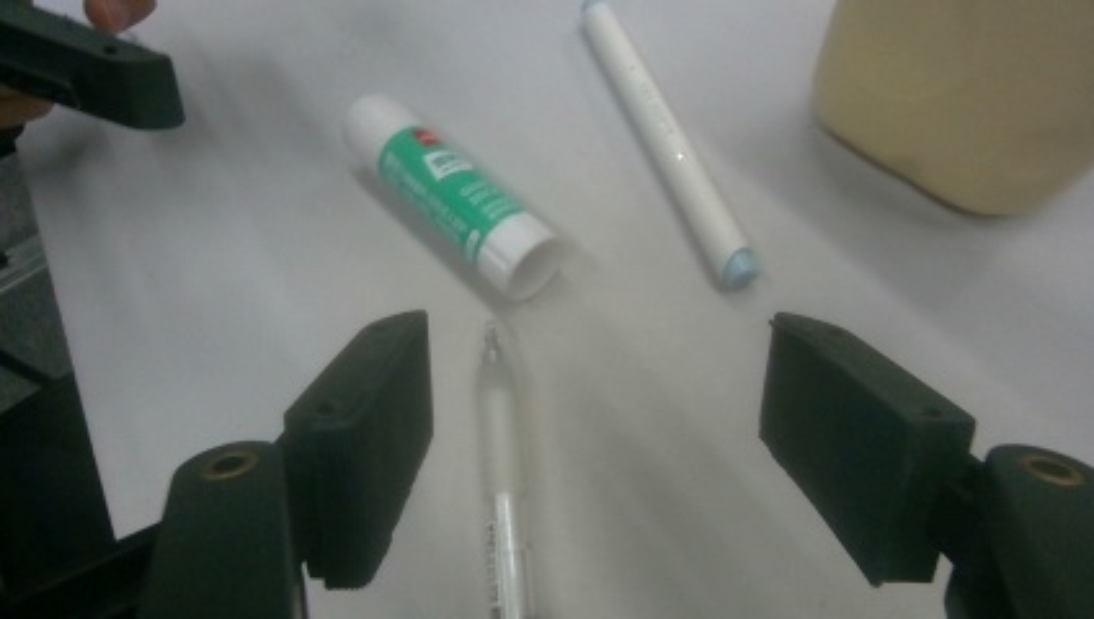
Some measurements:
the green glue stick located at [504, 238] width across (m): 0.022
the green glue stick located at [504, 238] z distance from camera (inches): 6.6
